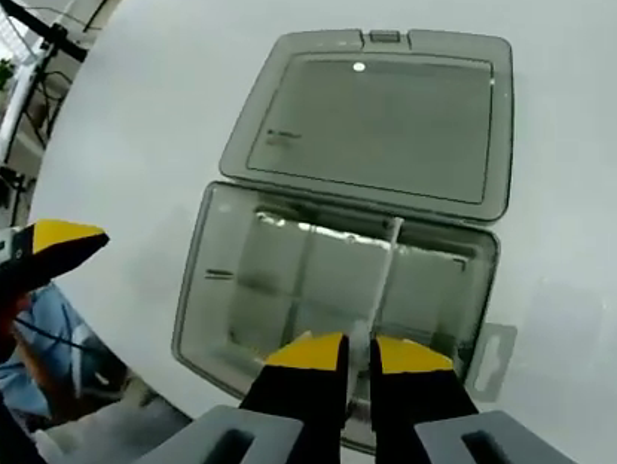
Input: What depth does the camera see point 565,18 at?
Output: around 13.6 cm
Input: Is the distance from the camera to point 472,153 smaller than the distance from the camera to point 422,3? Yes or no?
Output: yes
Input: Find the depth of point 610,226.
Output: around 11.9 cm
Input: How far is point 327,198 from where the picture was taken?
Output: around 15.2 cm
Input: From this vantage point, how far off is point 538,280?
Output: around 13.7 cm
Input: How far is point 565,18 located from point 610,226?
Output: around 16.6 cm
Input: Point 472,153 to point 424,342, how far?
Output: around 10.5 cm
